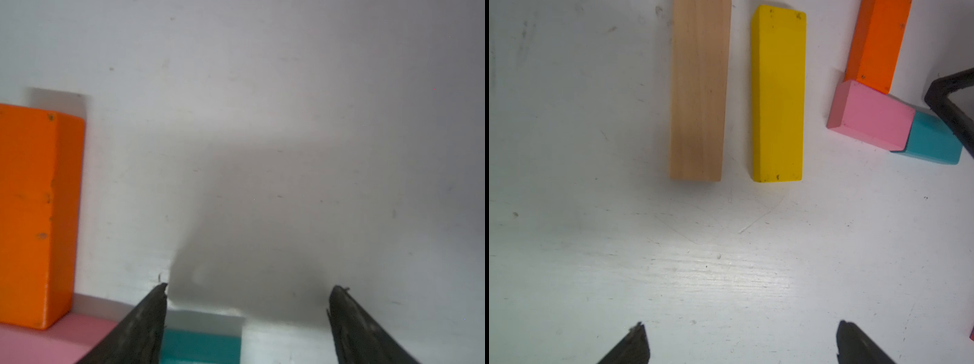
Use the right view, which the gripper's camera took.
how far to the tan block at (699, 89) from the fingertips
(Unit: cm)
11.3

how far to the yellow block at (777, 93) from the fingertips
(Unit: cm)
11.8

